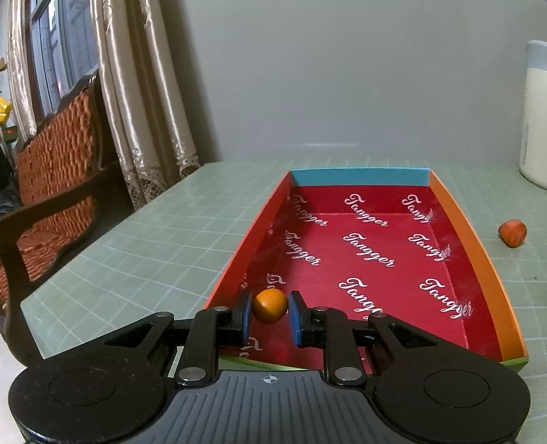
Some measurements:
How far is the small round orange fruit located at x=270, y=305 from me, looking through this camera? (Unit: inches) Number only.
5.1
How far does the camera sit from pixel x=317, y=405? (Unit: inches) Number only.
1.9
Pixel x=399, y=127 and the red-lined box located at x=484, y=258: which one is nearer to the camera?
red-lined box located at x=484, y=258
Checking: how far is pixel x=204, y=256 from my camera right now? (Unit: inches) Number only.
11.1
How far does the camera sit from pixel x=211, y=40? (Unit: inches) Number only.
21.3
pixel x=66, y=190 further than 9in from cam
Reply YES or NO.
YES
